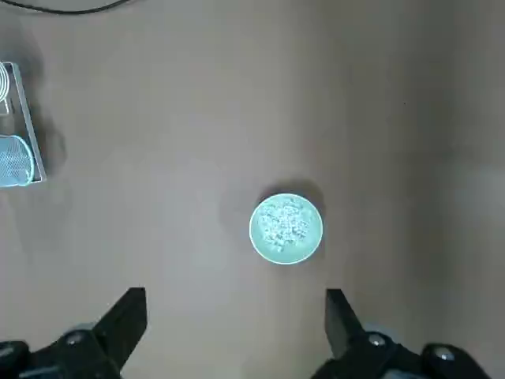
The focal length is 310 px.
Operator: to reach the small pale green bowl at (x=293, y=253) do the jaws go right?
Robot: Yes.
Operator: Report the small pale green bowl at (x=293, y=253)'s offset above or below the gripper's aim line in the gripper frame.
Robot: Down: 4.7in.
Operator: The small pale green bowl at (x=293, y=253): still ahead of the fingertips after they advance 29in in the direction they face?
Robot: No.
